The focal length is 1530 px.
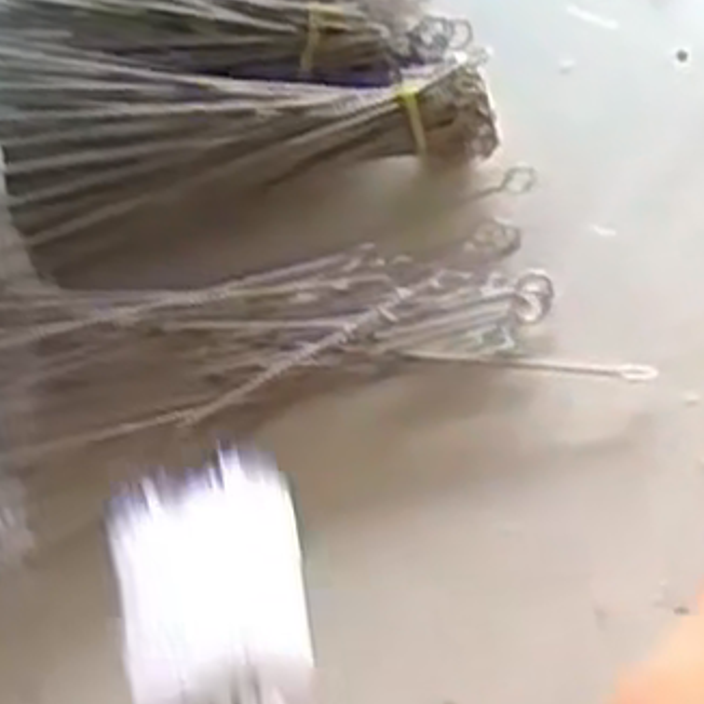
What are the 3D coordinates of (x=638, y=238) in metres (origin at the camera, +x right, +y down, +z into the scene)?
(0.087, -0.034, 0.470)

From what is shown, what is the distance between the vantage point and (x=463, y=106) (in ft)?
1.599

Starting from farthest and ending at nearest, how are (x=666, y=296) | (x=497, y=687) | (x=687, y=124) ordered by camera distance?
(x=687, y=124) > (x=666, y=296) > (x=497, y=687)

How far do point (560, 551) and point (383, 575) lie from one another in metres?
0.048

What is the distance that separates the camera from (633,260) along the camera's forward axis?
463 millimetres

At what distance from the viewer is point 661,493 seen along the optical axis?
400mm

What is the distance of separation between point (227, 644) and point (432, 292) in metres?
0.230

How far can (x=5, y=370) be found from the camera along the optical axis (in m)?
0.433

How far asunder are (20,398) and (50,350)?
0.63 inches

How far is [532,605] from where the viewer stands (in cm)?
38.2

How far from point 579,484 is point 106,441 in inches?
5.12

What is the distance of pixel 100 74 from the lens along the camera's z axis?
472 millimetres

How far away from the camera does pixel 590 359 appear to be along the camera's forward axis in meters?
0.429

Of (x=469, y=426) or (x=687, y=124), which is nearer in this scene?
(x=469, y=426)

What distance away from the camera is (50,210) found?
0.458 m

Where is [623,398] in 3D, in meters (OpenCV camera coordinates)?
(0.075, 0.013, 0.424)

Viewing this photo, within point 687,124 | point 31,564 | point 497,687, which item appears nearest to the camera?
point 497,687

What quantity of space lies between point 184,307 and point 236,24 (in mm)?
104

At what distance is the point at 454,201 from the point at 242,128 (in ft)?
0.225

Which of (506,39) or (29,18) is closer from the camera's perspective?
(29,18)

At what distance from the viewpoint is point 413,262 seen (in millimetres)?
455

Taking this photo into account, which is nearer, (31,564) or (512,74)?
(31,564)

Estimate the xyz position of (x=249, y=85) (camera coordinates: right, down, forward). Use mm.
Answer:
(-31, -82, 485)
